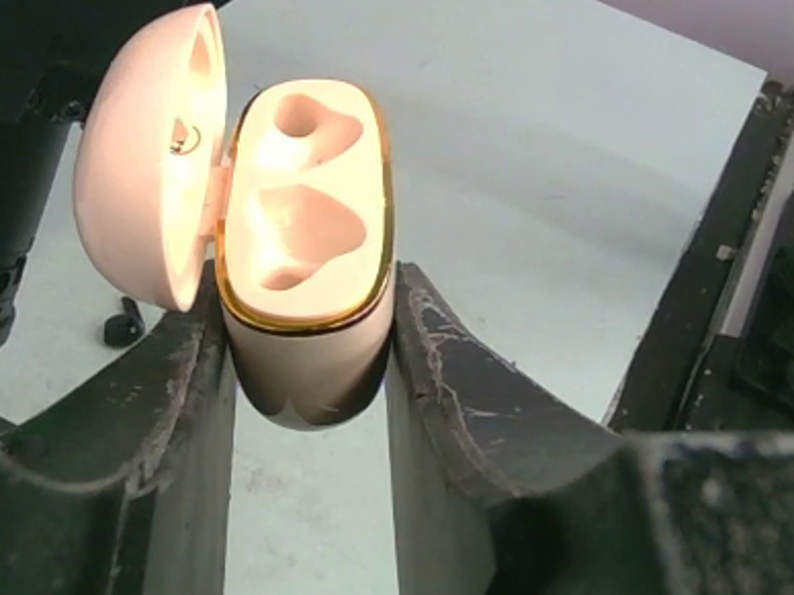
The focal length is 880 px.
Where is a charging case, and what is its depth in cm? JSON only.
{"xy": [281, 197], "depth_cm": 11.4}
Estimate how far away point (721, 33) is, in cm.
75.2
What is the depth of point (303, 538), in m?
0.337
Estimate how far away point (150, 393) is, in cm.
8.9
